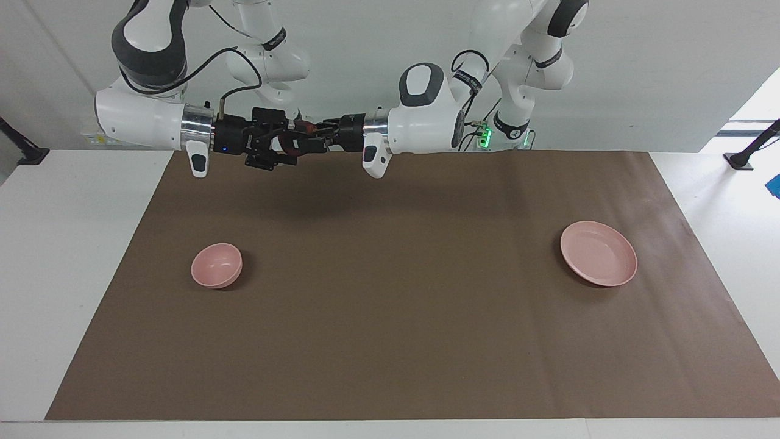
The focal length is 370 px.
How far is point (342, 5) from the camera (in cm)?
147.3
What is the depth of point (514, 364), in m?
0.85
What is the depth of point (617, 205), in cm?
112.0
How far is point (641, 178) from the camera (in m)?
1.19
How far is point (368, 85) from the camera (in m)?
1.77
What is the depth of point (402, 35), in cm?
156.6
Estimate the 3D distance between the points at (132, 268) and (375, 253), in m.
0.63
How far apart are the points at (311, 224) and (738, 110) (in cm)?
222.9
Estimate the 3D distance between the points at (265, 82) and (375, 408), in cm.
96.4
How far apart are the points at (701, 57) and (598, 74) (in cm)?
43.9
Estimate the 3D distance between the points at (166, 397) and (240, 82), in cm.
85.6
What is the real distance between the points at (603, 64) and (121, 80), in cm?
183.7
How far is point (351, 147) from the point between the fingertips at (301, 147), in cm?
11.8
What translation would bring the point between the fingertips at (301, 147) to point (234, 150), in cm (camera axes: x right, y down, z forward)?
-11.0, 2.0, -7.2
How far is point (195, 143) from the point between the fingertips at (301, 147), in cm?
19.7
